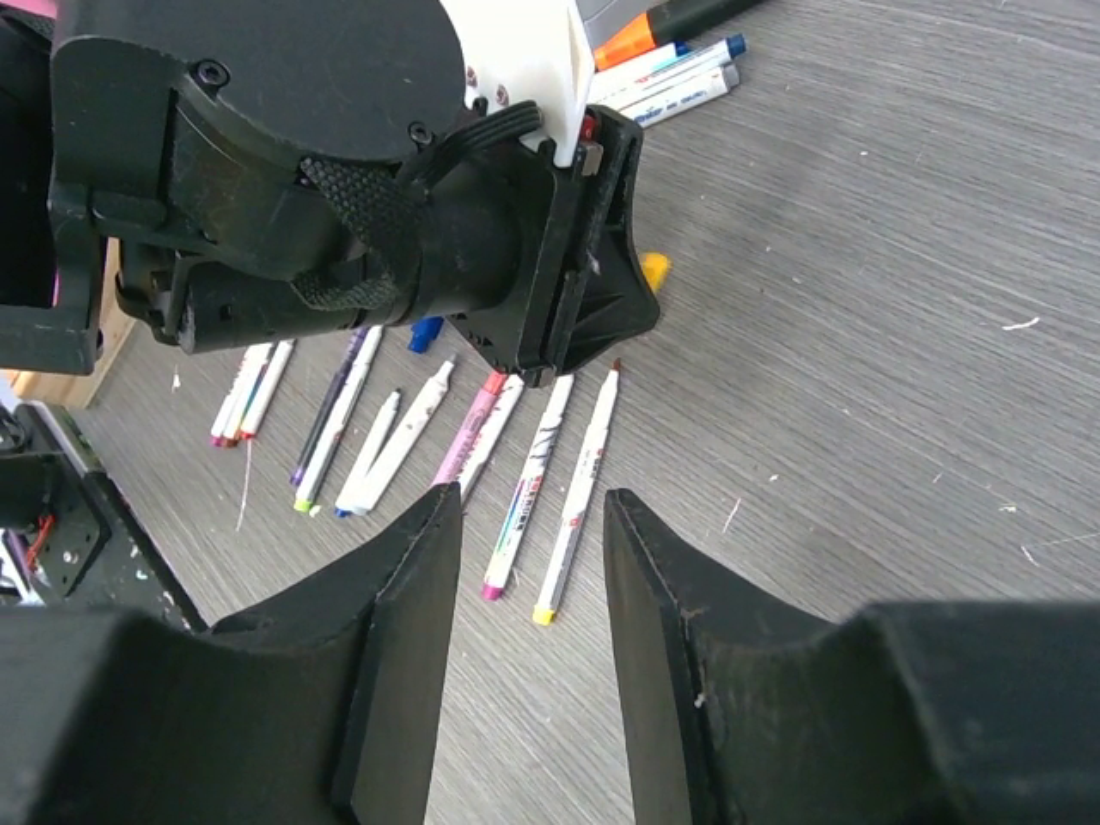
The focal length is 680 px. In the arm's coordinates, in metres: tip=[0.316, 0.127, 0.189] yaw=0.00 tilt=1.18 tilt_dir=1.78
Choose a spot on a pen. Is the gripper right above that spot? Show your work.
Pen: at (590, 459)
Spot straight below the gripper: (711, 551)
Offset right in the image ≈ -0.055 m
Offset up in the image ≈ 0.046 m
Image right, in the arm's axes = (cos(yaw), sin(yaw)) = (cos(0.00), sin(0.00)) = (1.000, 0.000)
Image up, in the arm's axes = (-sin(yaw), cos(yaw)) = (0.000, 1.000)
Move = offset right * image right + offset up * image up = -0.055 * (1.000, 0.000) + 0.046 * (0.000, 1.000) = (-0.055, 0.046) m
Goal = tip + move = (0.316, 0.127) + (-0.055, 0.046) = (0.261, 0.173) m
Length of the move = sqrt((-0.055)^2 + 0.046^2) = 0.072 m
Lined up (within 0.02 m)? 0.072 >= 0.02, so no
